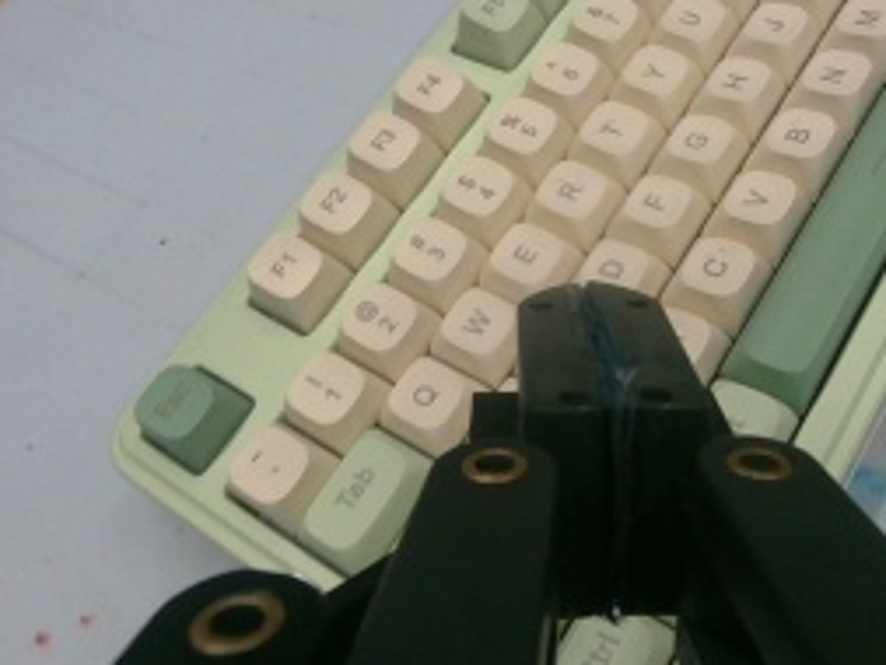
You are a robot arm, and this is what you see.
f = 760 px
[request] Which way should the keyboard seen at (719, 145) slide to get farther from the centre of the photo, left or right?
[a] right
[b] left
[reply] a
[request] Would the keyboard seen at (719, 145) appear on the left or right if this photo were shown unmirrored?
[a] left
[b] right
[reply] b
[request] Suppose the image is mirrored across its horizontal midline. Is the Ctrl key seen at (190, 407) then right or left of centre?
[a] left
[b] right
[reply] a
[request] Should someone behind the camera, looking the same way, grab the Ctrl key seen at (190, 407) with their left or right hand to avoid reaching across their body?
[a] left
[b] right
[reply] a
